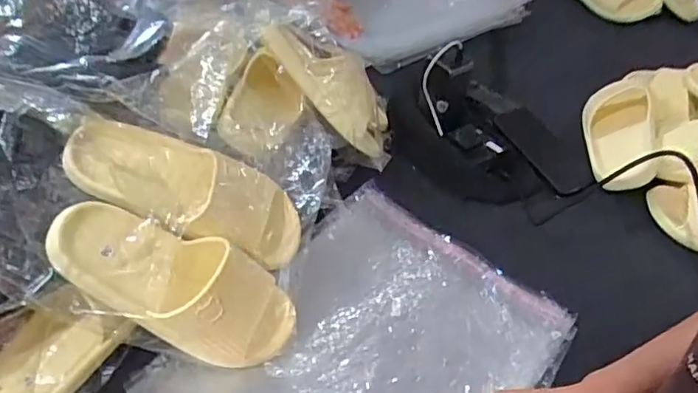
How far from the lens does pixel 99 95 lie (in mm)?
567

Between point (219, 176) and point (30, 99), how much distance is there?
215 millimetres

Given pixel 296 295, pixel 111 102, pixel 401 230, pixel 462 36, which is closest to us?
pixel 111 102

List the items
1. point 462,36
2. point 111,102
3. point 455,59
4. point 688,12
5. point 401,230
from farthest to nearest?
point 688,12 → point 462,36 → point 455,59 → point 401,230 → point 111,102

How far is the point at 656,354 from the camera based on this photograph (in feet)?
1.49

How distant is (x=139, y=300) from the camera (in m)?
0.55

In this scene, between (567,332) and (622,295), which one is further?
(622,295)

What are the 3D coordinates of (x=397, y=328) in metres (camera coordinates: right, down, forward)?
(0.054, 0.148, 0.653)

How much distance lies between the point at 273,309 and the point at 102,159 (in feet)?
0.77

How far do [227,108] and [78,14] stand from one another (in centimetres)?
18.9

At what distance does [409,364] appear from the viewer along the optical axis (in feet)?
2.03

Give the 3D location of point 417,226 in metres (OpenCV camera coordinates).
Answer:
(0.090, 0.039, 0.765)

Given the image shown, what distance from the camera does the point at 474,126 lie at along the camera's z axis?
93.4 centimetres

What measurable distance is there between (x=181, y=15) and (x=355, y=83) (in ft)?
0.80

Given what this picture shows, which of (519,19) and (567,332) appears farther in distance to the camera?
(519,19)

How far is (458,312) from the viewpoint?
2.199 ft

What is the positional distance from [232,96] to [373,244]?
9.99 inches

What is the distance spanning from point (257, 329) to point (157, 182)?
0.610 feet

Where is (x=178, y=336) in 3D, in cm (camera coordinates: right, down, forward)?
(-16.3, 13.4, 55.6)

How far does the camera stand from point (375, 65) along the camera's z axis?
1043 mm

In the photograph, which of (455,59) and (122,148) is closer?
(122,148)

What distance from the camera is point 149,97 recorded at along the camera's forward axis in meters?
0.58

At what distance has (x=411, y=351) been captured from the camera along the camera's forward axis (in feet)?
2.06
